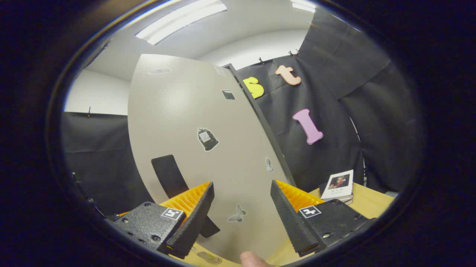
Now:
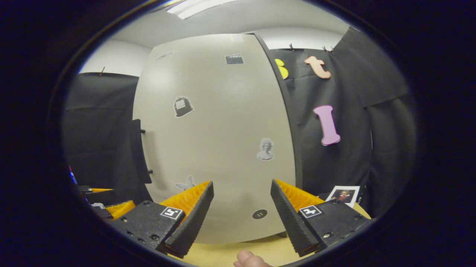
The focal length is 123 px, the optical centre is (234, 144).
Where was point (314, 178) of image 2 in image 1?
[308, 176]
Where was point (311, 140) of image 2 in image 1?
[297, 143]
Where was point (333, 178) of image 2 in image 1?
[328, 170]
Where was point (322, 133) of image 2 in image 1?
[305, 134]
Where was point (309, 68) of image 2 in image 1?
[281, 78]
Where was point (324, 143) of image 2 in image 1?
[309, 142]
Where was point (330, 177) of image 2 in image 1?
[325, 170]
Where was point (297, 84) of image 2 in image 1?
[273, 97]
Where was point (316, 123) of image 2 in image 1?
[298, 127]
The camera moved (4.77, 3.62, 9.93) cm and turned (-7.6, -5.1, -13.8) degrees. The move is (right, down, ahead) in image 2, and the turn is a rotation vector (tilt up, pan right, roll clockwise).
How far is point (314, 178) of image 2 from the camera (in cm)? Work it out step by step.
Match in image 1: (308, 176)
Lens distortion: too large to triangulate
Estimated depth ~ 67.7 cm
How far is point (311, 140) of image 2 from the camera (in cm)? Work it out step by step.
Match in image 1: (297, 143)
Lens distortion: too large to triangulate
Estimated depth ~ 67.3 cm
